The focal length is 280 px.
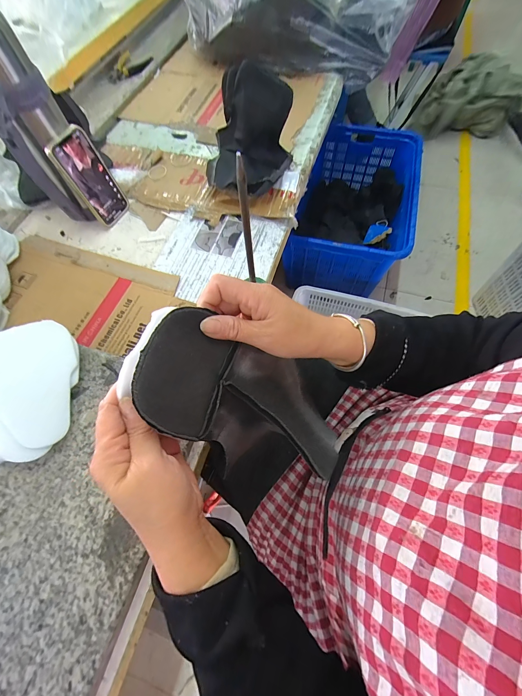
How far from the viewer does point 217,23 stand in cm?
74.8

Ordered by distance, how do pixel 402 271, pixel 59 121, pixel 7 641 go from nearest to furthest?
pixel 7 641 → pixel 59 121 → pixel 402 271

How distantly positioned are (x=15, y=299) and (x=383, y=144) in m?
1.561

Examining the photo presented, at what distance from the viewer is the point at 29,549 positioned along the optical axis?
12.85 inches

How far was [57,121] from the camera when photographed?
46.3 centimetres

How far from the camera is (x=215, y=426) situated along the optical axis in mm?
266

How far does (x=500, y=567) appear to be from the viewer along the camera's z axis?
0.138 m

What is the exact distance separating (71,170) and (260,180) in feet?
1.075

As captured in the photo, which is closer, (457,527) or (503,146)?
(457,527)

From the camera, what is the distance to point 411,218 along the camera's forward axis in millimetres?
1032

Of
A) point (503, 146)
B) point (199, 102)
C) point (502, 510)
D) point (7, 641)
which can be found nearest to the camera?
point (502, 510)

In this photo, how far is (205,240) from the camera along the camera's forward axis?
0.549m

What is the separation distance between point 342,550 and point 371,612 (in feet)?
0.175

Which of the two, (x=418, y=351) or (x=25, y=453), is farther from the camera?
(x=25, y=453)

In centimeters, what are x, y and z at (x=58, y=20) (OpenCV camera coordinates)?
(-57.2, -92.4, 78.9)

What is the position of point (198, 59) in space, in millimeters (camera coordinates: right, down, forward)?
(-190, -878, 851)

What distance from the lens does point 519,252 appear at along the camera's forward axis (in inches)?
39.34

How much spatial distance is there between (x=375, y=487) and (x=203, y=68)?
3.802ft

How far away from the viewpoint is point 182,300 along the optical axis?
49.0cm

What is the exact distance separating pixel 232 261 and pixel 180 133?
446 millimetres

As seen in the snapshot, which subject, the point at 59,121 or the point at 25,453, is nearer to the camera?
the point at 25,453

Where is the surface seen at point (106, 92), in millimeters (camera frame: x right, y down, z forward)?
(-454, -750, 822)

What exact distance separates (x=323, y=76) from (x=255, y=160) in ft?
1.554
